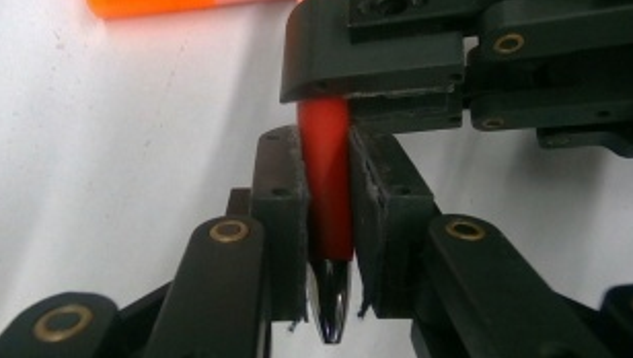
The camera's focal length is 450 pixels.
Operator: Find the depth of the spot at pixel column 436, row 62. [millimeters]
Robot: Estimated at 86 millimeters.
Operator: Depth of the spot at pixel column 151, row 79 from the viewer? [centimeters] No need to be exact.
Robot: About 15 centimeters from the camera.
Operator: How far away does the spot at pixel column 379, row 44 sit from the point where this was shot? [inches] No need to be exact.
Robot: Approximately 3 inches.
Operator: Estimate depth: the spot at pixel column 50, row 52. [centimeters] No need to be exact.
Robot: I'd estimate 15 centimeters.
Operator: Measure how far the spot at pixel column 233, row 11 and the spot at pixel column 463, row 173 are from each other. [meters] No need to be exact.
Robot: Best guess: 0.10 meters.
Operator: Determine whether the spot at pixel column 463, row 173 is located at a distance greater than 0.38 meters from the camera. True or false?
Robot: false
